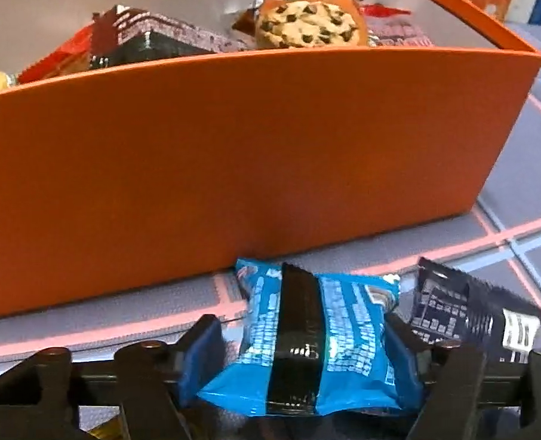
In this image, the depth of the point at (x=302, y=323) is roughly 5.1in.
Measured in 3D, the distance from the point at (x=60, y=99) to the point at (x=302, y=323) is 3.7in.
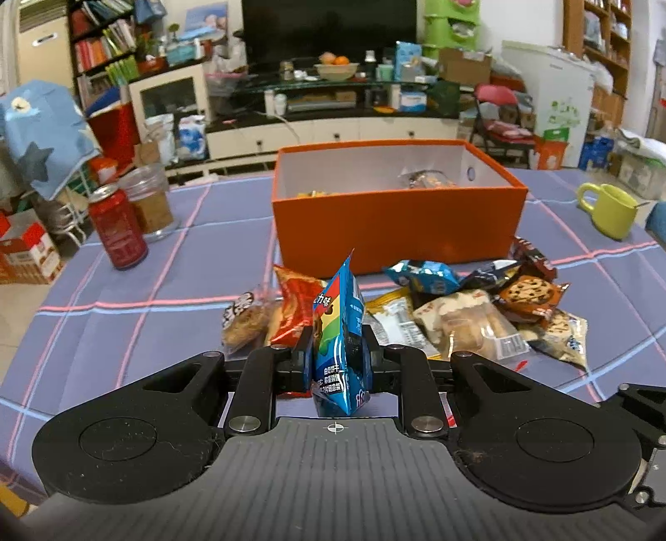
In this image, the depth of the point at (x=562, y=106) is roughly 57.0in.
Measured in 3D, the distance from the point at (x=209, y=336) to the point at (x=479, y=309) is 10.0in.
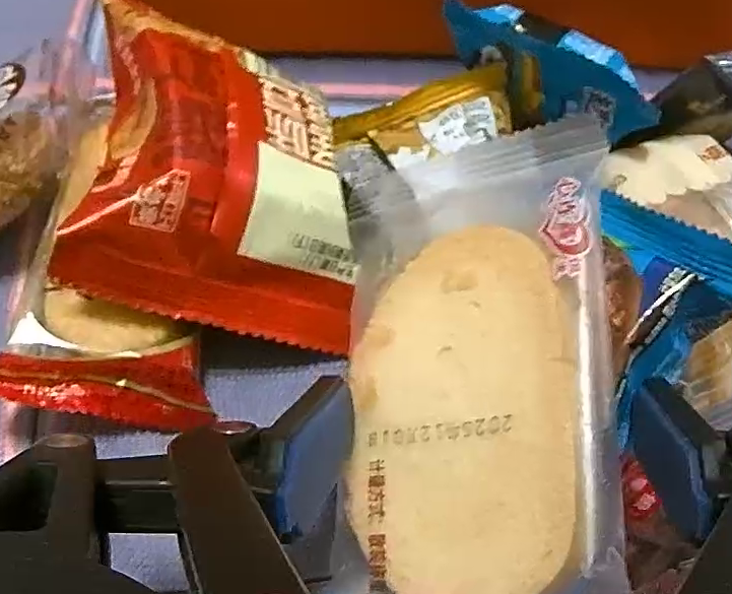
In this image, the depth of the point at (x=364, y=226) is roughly 7.7in.
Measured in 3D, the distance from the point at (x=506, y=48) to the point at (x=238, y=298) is 4.2in.
